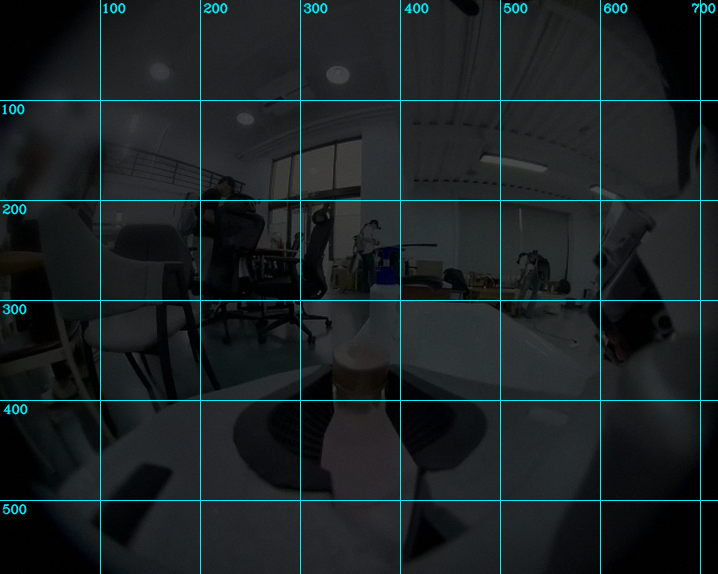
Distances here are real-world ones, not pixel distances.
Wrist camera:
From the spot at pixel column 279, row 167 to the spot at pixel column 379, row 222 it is 4.4 metres.
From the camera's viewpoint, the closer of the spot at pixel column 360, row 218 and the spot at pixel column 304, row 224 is the spot at pixel column 360, row 218.
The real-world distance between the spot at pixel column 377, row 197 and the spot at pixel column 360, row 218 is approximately 0.7 metres.
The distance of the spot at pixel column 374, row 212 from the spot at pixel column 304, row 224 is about 2.2 metres.
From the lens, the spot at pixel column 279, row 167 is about 5.1 metres away.
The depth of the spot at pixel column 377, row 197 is 4.0 metres.
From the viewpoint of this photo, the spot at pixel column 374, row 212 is 4.1 metres away.
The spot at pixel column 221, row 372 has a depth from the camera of 0.8 metres.
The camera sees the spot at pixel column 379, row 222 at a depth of 4.1 metres.
